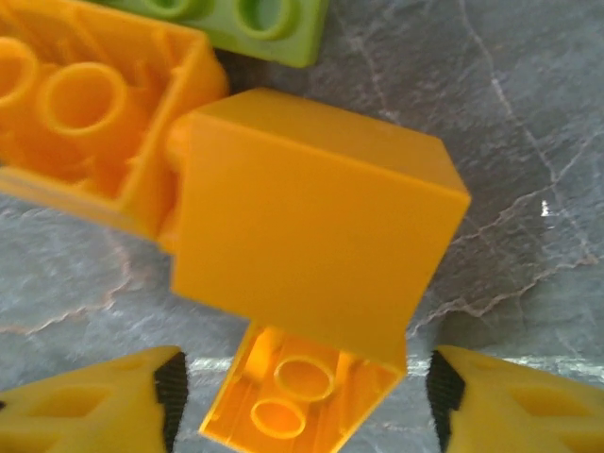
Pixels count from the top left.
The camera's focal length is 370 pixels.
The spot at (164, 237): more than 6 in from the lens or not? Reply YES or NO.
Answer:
NO
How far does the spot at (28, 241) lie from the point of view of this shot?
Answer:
Close to 0.109 m.
